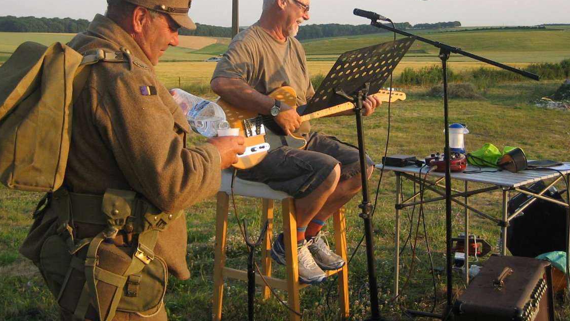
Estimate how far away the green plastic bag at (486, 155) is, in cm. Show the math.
Edge pixels: (466, 155), (502, 155)
Real span ≈ 25.3 cm
Apparent span = 502 − 466 = 36 px
Focal length ≈ 610 px
Distance from the camera = focal length × real span ÷ apparent span = 610 × 25.3 ÷ 36 = 428.7 cm
